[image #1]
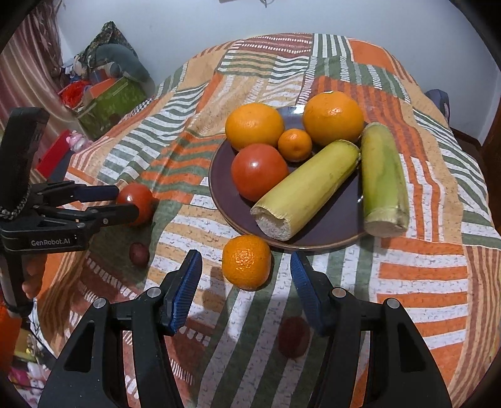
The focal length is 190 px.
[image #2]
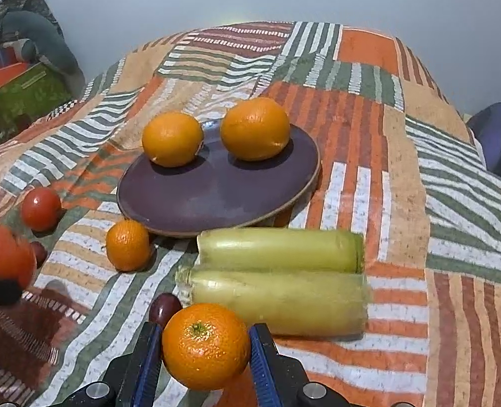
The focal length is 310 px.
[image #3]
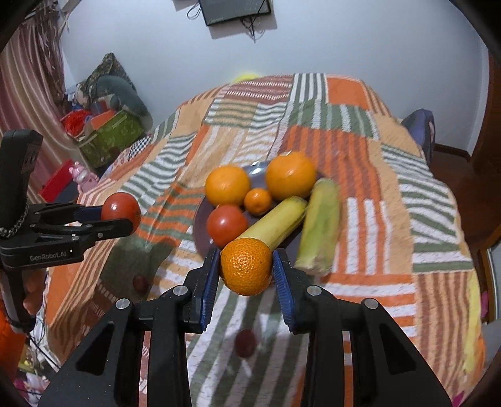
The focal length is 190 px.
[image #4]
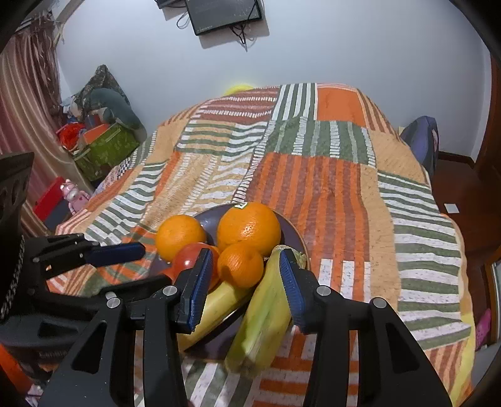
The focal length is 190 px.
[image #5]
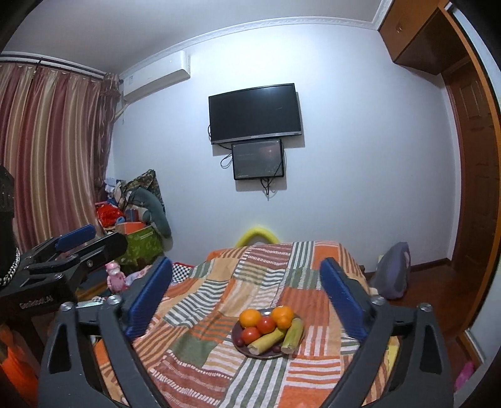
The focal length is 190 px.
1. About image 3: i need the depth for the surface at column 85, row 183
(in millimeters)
724 mm
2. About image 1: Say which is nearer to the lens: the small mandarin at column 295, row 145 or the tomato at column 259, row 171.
the tomato
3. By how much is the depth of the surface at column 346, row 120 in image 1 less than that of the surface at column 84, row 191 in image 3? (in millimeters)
584 mm
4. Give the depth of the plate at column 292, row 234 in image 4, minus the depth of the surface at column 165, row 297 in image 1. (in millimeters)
130 mm
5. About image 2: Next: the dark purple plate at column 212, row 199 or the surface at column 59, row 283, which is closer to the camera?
the surface at column 59, row 283
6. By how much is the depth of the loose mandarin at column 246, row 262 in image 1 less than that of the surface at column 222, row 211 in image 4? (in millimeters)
139 mm
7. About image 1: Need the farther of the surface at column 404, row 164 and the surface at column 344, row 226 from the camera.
the surface at column 404, row 164
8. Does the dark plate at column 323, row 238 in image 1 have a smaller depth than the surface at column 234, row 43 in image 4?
yep
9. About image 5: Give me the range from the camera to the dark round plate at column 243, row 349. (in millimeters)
380 mm
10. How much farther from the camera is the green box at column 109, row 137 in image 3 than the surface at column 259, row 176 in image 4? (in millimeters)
815 mm
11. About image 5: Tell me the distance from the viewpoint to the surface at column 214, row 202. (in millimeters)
1664 mm
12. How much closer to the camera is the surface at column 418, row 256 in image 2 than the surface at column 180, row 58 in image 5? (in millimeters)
1152 mm
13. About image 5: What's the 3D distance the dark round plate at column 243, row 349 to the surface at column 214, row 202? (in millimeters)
1369 mm
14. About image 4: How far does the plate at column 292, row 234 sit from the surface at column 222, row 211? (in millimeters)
101 mm
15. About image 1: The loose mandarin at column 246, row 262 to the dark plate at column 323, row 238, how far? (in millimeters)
58 mm
